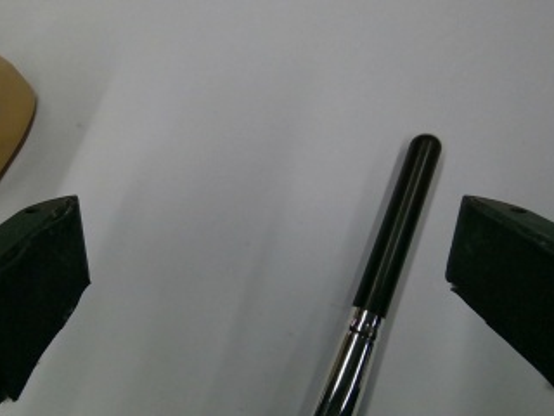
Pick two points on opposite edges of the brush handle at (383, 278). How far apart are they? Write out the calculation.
True size ≈ 1.1 cm
Edge pixels: (365, 272), (396, 283)
Apparent size = sqrt((396 - 365)^2 + (283 - 272)^2) = 33 px
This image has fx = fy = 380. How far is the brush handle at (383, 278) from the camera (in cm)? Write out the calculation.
Distance from the camera = focal length * true size / apparent size = 380 * 1.1 / 33 = 12.7 cm
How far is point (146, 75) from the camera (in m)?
0.19
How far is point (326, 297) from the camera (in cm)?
14.5
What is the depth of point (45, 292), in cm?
7.7
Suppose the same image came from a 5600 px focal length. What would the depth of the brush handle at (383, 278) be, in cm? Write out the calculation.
Distance from the camera = focal length * true size / apparent size = 5600 * 1.1 / 33 = 186.7 cm
